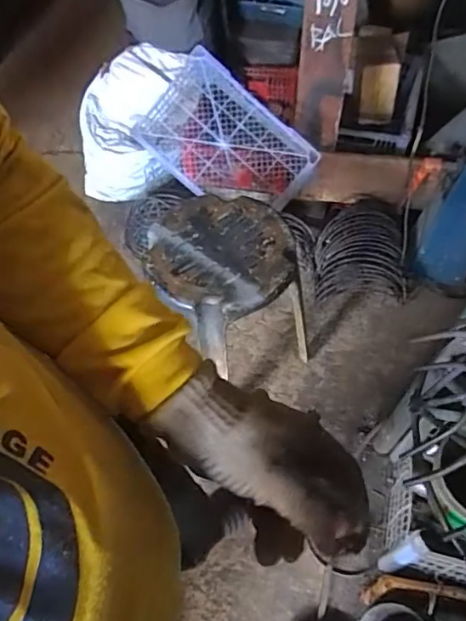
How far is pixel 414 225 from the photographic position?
155.6 cm

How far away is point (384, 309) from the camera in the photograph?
1.51 metres

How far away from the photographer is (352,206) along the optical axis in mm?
1627

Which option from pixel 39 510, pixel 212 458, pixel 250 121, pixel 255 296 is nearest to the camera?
pixel 39 510

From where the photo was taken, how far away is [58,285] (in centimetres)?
32.1

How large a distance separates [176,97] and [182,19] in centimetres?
26.9

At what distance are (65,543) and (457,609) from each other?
995mm

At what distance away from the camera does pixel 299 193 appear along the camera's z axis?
166.2 centimetres

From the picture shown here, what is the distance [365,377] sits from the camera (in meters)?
1.42

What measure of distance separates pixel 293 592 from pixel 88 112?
4.669 feet

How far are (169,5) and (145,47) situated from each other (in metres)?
0.14

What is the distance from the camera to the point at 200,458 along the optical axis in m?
0.31

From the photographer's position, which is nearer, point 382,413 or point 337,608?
point 337,608

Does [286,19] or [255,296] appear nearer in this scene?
[255,296]

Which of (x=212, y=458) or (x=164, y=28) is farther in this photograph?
(x=164, y=28)

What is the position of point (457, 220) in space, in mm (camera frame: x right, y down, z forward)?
(602, -235, 1397)

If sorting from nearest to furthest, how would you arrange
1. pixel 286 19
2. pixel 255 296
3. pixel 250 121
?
1. pixel 255 296
2. pixel 250 121
3. pixel 286 19

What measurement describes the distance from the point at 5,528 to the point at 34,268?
0.15 m

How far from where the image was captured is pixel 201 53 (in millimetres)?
1349

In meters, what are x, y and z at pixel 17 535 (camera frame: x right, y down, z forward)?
(-0.093, 0.098, 0.222)

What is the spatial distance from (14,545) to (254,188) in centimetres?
142.5

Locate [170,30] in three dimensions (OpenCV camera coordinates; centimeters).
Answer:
(-17.8, -80.3, 156.7)

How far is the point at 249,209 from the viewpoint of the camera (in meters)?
1.19
